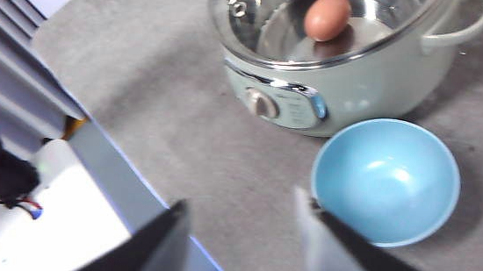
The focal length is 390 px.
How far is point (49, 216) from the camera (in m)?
0.532
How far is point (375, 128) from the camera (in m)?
0.378
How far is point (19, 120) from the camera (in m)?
1.597
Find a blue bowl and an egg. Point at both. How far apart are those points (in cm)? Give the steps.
Blue bowl: pixel (385, 177), depth ≈ 39.3 cm
Egg: pixel (327, 17), depth ≈ 42.0 cm
Offset across the image ≈ 17.5 cm
Depth offset = 42.0 - 39.3 = 2.7 cm
Total distance = sqrt(offset across the image^2 + depth offset^2) = sqrt(17.5^2 + 2.7^2) = 17.7 cm
